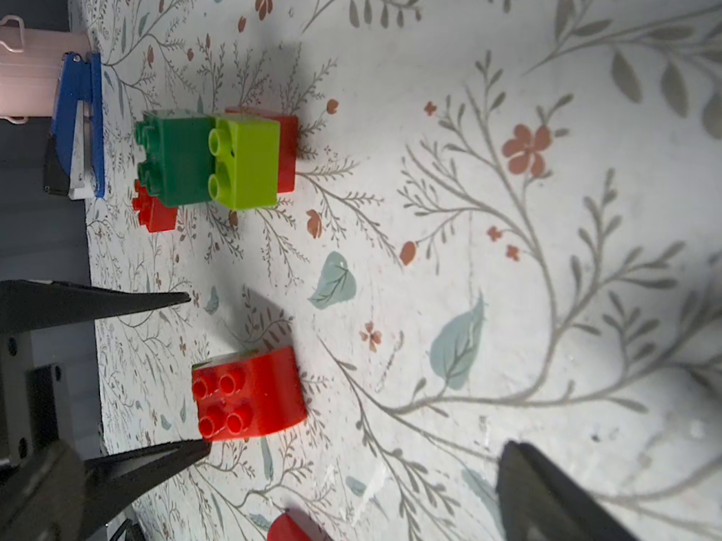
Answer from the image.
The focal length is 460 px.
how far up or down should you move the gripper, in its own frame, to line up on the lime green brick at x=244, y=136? 1.3in up
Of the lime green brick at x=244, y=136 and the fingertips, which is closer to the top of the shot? the lime green brick at x=244, y=136
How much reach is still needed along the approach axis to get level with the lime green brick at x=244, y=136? 3.9in
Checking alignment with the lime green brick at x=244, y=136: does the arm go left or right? left
